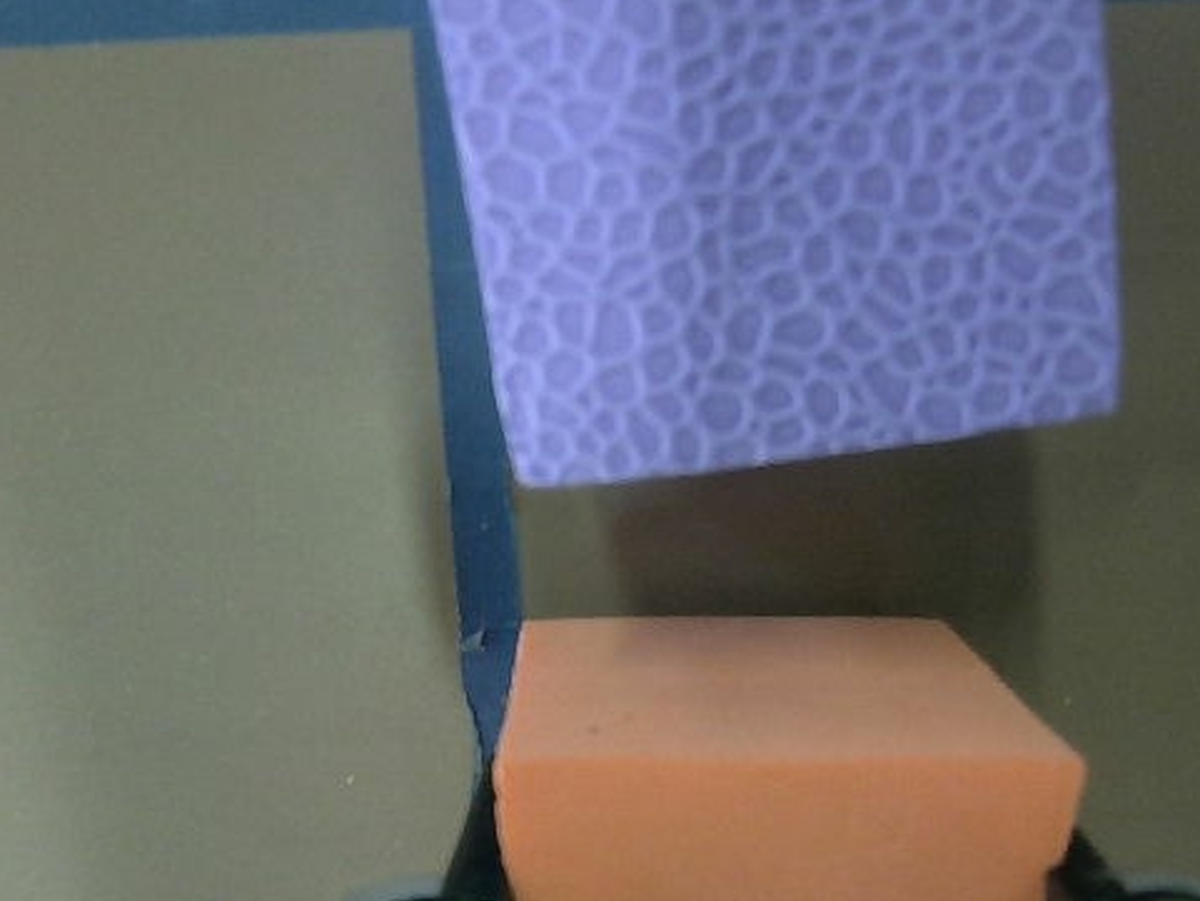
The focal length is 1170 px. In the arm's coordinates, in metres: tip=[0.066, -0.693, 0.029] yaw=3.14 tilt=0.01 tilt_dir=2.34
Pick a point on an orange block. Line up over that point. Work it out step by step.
Orange block: pixel (784, 832)
Where the gripper would land: (758, 810)
Error right in the picture ≈ 0.001 m
Error up in the picture ≈ 0.017 m
Picture right, in the arm's axes = (cos(yaw), sin(yaw)) = (cos(3.14), sin(3.14)) = (-1.000, 0.002)
Picture up, in the arm's axes = (-sin(yaw), cos(yaw)) = (-0.002, -1.000)
Move = error right × picture right + error up × picture up = 0.001 × (-1.000, 0.002) + 0.017 × (-0.002, -1.000) = (-0.001, -0.017) m
Target = tip + move = (0.066, -0.693) + (-0.001, -0.017) = (0.065, -0.710) m
Length of the move = √((-0.001)² + (-0.017)²) = 0.017 m
Lined up already (within 0.02 m)? 0.017 < 0.02, so yes
